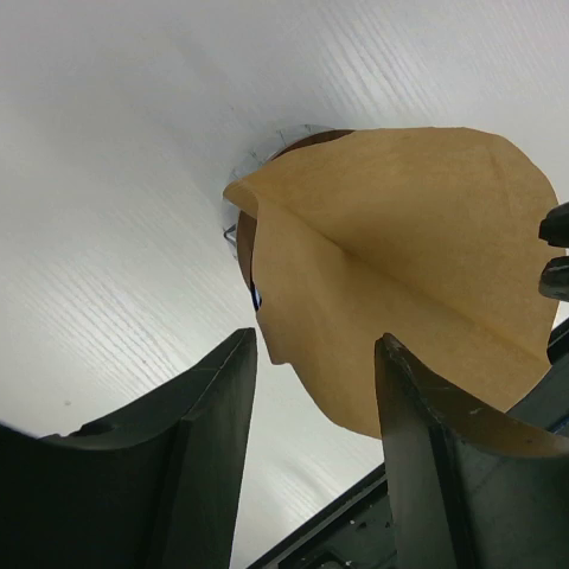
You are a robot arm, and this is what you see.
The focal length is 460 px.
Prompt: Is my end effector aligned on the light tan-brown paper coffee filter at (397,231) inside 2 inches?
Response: yes

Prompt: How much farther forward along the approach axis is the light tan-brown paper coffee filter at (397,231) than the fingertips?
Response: 4.5 centimeters

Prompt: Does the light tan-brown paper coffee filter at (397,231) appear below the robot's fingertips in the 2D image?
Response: no

